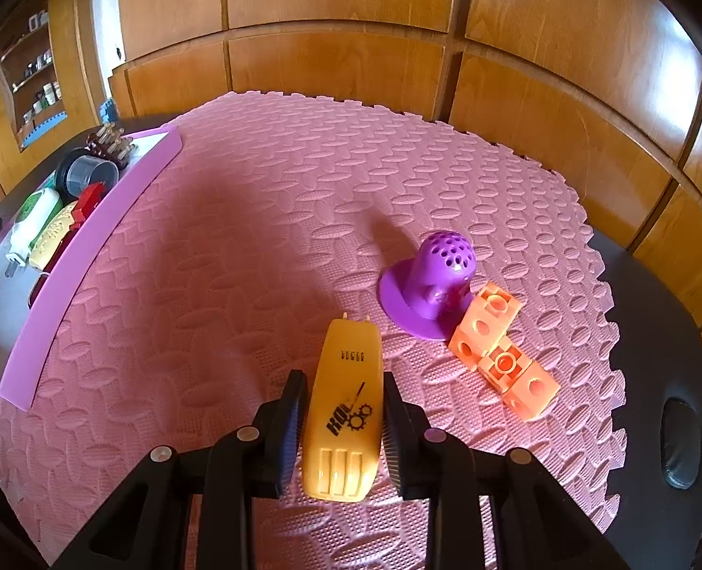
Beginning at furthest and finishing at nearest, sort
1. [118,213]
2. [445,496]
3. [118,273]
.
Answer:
[118,213], [118,273], [445,496]

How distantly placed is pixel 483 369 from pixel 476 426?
0.094 ft

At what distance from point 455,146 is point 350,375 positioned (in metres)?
0.313

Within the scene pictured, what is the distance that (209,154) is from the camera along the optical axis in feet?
0.833

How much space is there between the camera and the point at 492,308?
11.5 centimetres

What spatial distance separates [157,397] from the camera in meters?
0.111

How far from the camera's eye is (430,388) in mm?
130

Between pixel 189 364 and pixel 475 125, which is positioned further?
pixel 475 125

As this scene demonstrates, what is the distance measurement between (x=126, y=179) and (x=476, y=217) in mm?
292

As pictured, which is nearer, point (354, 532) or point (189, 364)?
point (354, 532)

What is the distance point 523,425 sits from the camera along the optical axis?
0.118m

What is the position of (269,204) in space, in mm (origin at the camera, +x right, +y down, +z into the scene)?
(-60, -61, 205)

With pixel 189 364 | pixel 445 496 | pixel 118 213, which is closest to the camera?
pixel 445 496

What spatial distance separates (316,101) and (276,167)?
21.3cm

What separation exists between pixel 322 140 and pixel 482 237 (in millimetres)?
189

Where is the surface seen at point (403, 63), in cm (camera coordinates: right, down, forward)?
(7.5, -31.0, 31.4)

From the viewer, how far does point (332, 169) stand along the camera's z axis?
24.1 centimetres

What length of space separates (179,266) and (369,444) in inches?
6.05

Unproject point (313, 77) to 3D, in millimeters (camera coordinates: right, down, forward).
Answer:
(-56, -331, 373)

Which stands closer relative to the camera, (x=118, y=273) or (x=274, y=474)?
(x=274, y=474)

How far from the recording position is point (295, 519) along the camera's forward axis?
8.8 centimetres

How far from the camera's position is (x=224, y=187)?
0.217 metres

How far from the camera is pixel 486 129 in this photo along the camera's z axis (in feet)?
1.111
